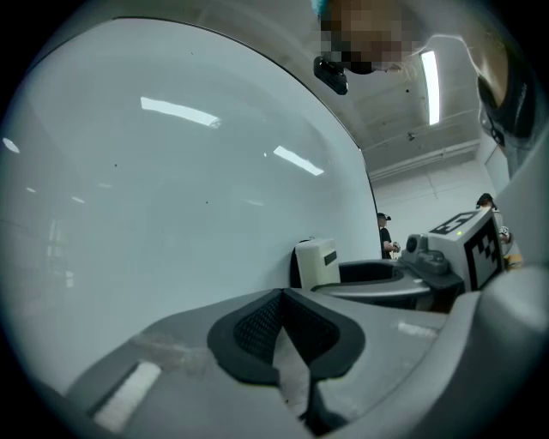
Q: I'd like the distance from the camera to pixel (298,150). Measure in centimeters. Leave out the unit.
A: 21.4
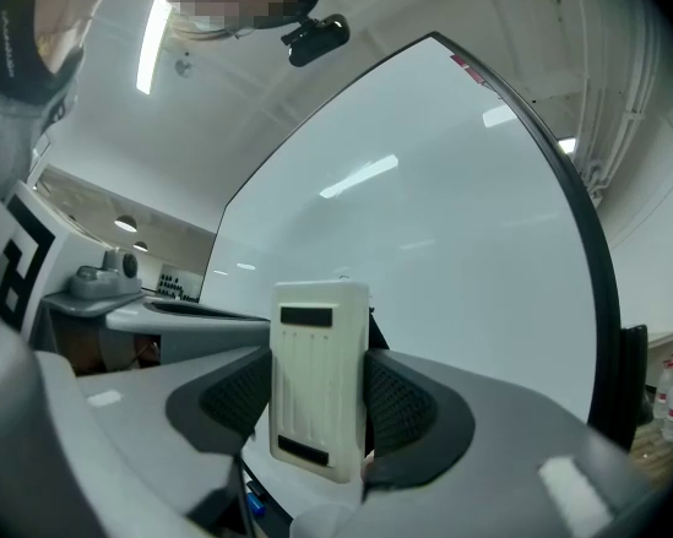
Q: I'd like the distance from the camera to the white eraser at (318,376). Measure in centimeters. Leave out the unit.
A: 8.2
